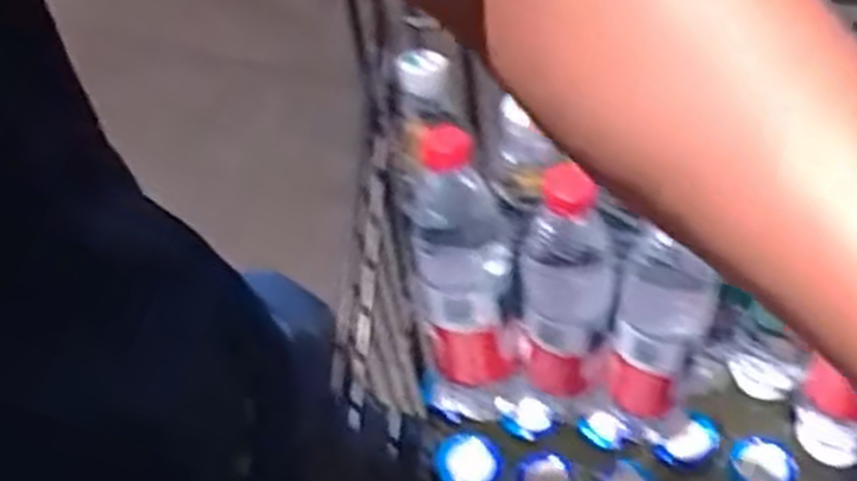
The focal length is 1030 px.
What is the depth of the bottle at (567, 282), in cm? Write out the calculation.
Endpoints: (567, 161), (567, 401)
Physical size ≈ 17.0 cm
Size in pixels = 401 - 161 = 240 px
Depth = focal length · physical size / size in pixels = 1030 · 17.0 / 240 = 73.0 cm
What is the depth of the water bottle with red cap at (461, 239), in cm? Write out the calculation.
Endpoints: (449, 123), (474, 388)
Physical size ≈ 18.9 cm
Size in pixels = √((474 - 449)² + (388 - 123)²) = 266 px
Depth = focal length · physical size / size in pixels = 1030 · 18.9 / 266 = 73.2 cm
